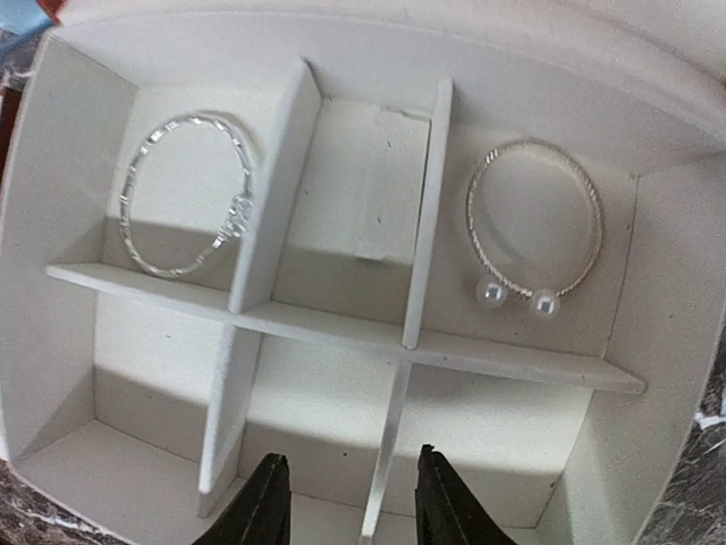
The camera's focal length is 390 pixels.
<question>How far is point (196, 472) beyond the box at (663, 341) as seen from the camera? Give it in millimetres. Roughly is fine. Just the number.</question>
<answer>48</answer>
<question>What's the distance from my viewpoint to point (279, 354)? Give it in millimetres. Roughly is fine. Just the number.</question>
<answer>149</answer>
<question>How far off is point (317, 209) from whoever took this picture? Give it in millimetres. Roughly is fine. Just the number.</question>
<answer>140</answer>
